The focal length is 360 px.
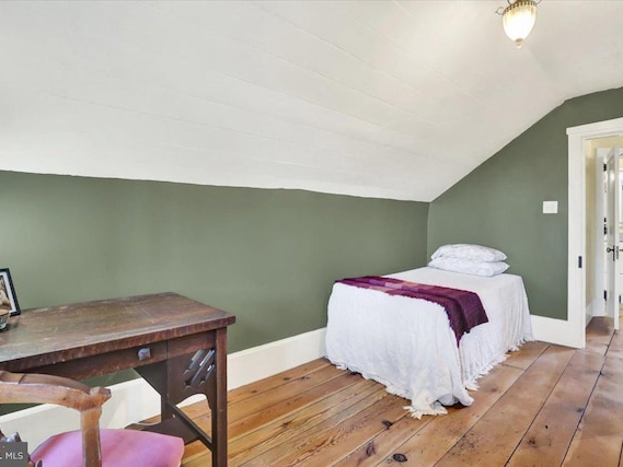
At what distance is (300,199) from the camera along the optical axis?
2.85m

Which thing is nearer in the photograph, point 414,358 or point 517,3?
point 517,3

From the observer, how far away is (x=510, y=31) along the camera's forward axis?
1634mm

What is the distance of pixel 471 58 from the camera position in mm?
2199

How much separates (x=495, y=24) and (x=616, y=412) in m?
2.38

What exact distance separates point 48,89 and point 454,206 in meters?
3.78

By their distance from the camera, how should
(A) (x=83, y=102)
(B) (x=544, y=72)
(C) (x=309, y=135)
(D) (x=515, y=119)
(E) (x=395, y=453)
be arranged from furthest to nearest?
(D) (x=515, y=119) → (B) (x=544, y=72) → (C) (x=309, y=135) → (E) (x=395, y=453) → (A) (x=83, y=102)

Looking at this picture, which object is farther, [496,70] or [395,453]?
[496,70]

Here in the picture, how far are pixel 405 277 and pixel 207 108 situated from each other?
7.68 feet

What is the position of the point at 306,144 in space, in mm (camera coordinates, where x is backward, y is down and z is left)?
(-2314, -573, 38)

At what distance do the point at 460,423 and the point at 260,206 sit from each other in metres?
1.84

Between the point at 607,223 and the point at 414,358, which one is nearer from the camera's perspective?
the point at 414,358

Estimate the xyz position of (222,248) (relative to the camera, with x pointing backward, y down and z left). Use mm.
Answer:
(-2379, 103, 595)

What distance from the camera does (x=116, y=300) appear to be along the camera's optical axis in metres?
1.77

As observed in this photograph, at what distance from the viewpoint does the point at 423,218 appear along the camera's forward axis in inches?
165

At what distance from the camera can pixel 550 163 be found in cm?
345

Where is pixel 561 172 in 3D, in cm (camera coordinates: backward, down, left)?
(-339, -57, -231)

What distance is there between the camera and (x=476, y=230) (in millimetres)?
3915

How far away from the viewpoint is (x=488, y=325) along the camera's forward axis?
2800 millimetres

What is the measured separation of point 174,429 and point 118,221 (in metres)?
1.11

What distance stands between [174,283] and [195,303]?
1.71 feet

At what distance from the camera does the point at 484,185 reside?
385 cm

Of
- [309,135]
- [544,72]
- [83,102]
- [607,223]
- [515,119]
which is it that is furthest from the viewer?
[607,223]
